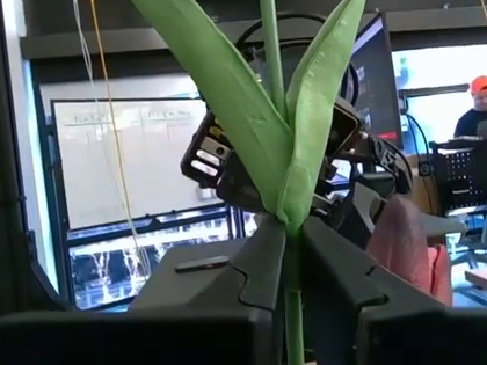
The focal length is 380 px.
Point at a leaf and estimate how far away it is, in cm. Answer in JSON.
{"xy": [235, 96], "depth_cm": 10.4}
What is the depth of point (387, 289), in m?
0.064
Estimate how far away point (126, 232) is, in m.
2.713
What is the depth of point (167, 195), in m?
2.772
